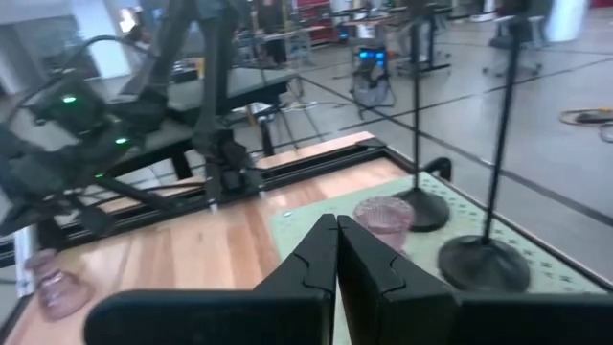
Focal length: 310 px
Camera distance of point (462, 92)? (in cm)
402.1 cm

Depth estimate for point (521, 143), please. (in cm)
260.8 cm

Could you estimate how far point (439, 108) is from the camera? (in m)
3.656 m

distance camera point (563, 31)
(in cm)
490.4 cm

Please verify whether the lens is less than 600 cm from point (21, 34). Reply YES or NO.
YES

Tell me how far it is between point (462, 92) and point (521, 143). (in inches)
64.5 in

